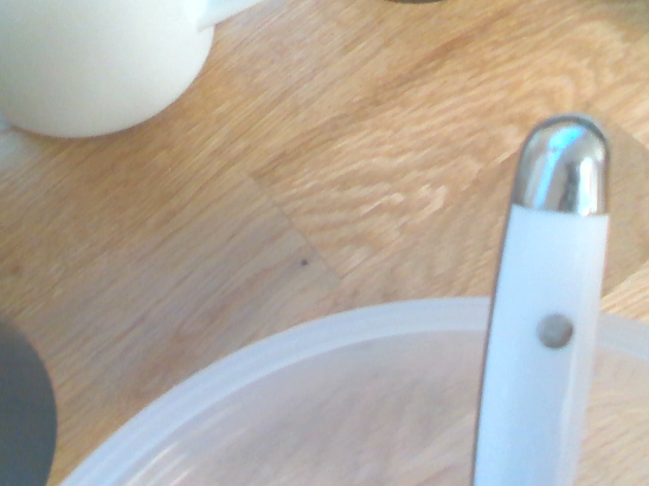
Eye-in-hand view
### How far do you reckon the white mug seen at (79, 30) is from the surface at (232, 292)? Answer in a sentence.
Taking depth into account, the white mug seen at (79, 30) and the surface at (232, 292) are 8.1 centimeters apart.

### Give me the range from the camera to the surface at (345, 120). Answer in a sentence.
The surface at (345, 120) appears at a camera distance of 22.8 centimeters.

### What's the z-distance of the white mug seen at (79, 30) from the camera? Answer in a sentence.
Looking through the camera, the white mug seen at (79, 30) is about 18.2 centimeters away.

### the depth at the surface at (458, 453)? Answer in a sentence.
Along the camera's viewing axis, the surface at (458, 453) is 18.0 centimeters out.

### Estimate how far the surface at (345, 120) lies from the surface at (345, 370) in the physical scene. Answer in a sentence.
Going straight from the surface at (345, 370) to the surface at (345, 120) covers 8.3 centimeters.

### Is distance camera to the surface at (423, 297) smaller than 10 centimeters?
no

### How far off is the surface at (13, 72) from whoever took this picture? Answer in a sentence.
The surface at (13, 72) has a depth from the camera of 19.3 centimeters.

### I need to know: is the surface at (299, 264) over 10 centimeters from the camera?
yes

